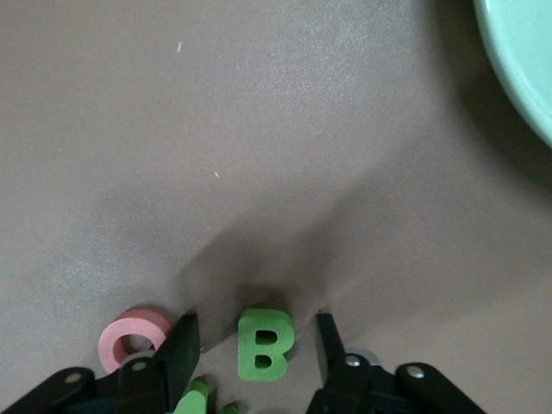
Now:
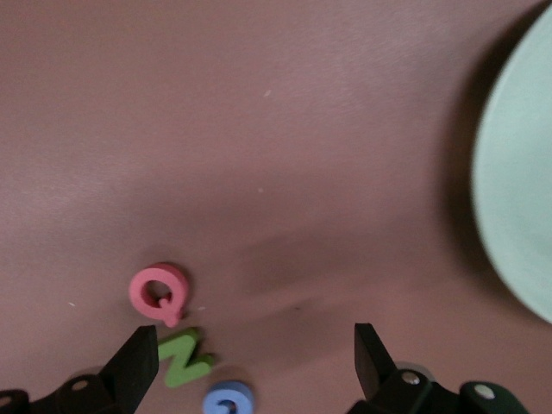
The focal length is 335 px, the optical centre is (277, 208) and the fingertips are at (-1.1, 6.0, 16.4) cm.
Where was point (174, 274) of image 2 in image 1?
[150, 320]
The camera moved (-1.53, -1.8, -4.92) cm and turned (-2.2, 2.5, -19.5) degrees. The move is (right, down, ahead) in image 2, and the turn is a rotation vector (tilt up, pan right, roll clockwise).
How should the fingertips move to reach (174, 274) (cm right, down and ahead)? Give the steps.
In image 1: (150, 320)
Lens distortion: small
With the camera's turn undone = (150, 320) rotated by (2.2, -2.5, 19.5) degrees = (106, 257)
Disparity in x = 106 − 174 = -68 px
Pixels from centre = 106 − 277 = -171 px
Depth = (focal length × move right − pixels from centre × move ahead) ÷ disparity = (335 × (-1.53) − (-171) × (-4.92)) ÷ (-68) = (-512.55 − 841.32) ÷ (-68) = -1353.87 ÷ (-68) = 19.9 cm
Right of the camera = (x − centre x) × depth ÷ focal length = (174 − 277) × 19.9 ÷ 335 = -6.1 cm
Down from the camera = (y − centre y) × depth ÷ focal length = (274 − 208) × 19.9 ÷ 335 = 3.9 cm
Offset = (right, down, depth) − fingertips = (-6.1, 3.9, 19.9) − (-1.1, 6.0, 16.4) = (-5.0, -2.1, 3.5) cm
Is that point where the fingertips would close? no
